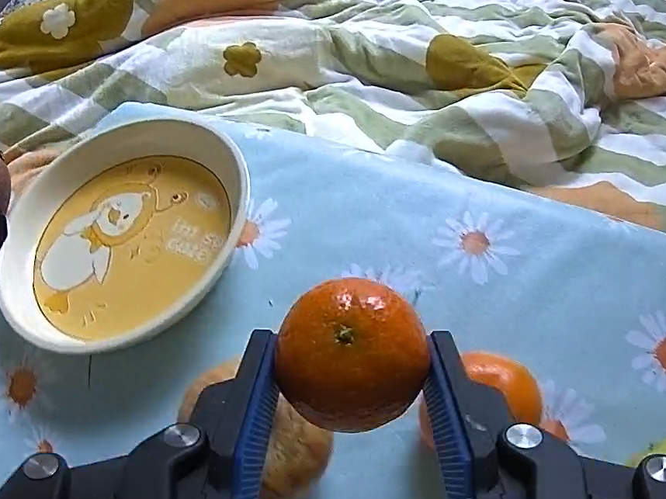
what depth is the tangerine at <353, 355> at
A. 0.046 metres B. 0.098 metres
B. 0.098 metres
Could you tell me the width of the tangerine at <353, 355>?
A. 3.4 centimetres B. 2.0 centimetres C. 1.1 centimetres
A. 3.4 centimetres
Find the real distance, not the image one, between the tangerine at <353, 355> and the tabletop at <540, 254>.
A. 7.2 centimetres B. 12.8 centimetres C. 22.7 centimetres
C. 22.7 centimetres
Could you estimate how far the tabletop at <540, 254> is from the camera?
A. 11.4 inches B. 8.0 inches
A. 11.4 inches
